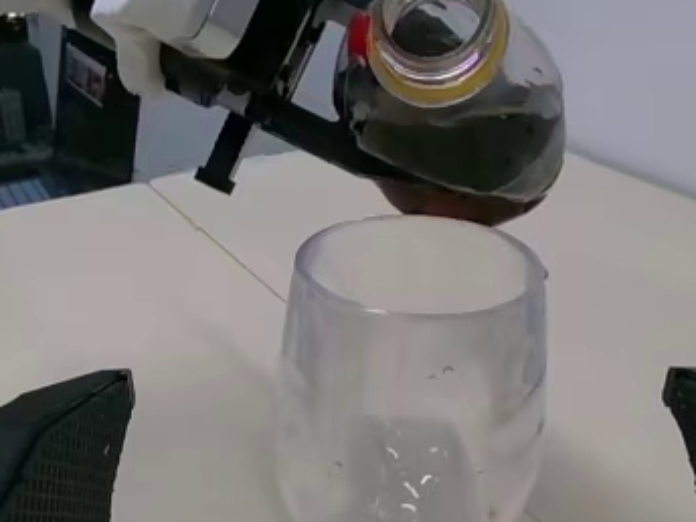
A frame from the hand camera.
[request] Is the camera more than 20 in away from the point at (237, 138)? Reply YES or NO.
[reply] NO
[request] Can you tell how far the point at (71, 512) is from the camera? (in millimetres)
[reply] About 78 mm
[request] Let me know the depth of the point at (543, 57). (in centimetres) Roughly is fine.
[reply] About 21 cm
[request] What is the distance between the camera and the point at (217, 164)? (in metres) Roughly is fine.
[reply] About 0.26 m
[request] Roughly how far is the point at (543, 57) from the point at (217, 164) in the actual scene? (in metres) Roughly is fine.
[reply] About 0.11 m
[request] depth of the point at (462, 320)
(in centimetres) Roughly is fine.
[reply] About 18 cm
